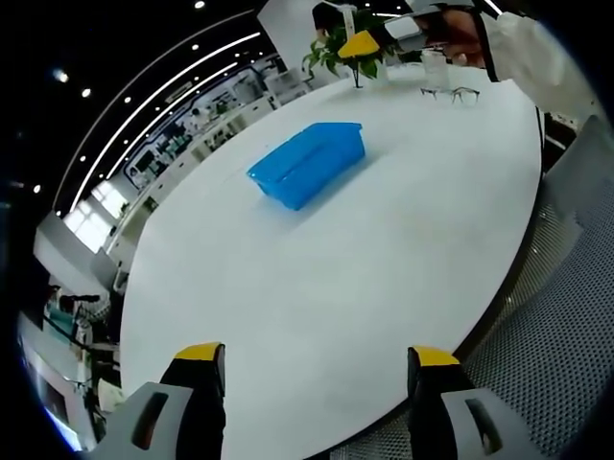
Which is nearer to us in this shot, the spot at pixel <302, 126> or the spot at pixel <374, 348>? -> The spot at pixel <374, 348>.
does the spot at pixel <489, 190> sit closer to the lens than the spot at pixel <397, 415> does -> No.
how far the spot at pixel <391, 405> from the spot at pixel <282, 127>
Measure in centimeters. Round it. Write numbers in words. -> Seventy-one centimetres.
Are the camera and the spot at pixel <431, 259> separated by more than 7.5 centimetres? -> Yes.
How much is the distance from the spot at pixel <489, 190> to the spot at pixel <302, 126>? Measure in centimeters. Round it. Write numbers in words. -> Fifty centimetres.
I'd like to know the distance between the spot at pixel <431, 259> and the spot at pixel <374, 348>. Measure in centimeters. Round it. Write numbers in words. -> Nine centimetres.
